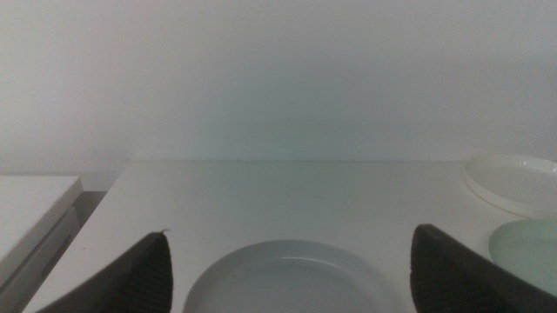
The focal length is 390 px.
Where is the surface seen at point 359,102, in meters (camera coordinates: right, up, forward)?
(0.122, 0.089, 0.623)

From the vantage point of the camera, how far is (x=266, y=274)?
0.391 metres

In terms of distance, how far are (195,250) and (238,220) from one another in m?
0.075

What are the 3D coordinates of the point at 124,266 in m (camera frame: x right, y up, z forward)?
(-0.038, -0.026, 0.094)

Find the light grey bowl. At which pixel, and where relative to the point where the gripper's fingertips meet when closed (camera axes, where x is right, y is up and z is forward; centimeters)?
(291,278), offset (0.5, -8.9, 26.7)

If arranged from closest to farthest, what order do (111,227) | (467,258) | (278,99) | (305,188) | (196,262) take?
(467,258) → (196,262) → (111,227) → (305,188) → (278,99)

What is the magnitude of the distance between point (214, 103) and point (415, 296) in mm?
536

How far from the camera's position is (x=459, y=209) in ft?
1.700

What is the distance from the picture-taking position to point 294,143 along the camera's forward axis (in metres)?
0.649

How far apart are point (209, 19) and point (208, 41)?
30 millimetres

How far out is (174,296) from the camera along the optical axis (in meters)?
0.365

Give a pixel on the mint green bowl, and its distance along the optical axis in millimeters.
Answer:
(525,250), 433 millimeters

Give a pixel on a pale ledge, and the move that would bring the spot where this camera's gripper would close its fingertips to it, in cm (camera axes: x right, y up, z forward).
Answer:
(35, 209), offset (-31.4, -3.5, 37.6)

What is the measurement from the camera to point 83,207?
1.912 ft

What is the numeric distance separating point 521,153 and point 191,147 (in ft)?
1.822

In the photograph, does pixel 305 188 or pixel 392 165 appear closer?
pixel 305 188

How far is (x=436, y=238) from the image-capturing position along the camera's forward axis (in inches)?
4.11

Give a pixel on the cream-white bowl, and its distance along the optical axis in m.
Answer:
(513, 183), 0.584 m

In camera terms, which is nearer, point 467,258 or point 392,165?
point 467,258

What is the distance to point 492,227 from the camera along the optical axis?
479 millimetres

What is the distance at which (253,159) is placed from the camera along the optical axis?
25.95 inches
